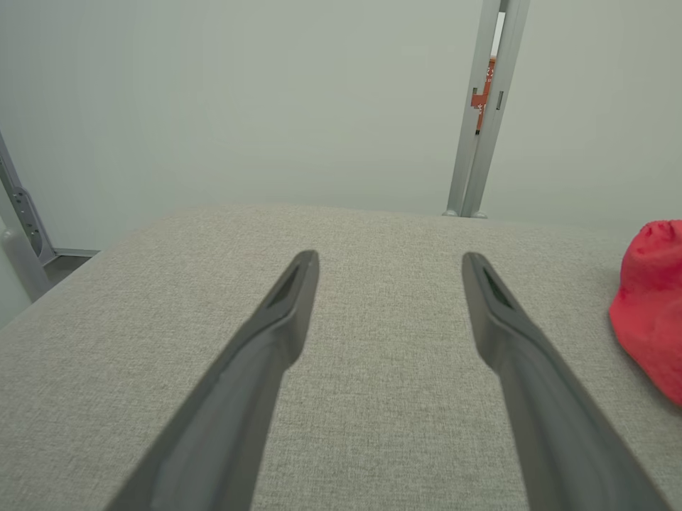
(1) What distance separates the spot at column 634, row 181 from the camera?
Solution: Roughly 26.8 inches from the viewpoint.
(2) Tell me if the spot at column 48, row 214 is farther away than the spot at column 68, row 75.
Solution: yes
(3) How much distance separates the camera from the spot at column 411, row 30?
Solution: That's 23.4 inches.
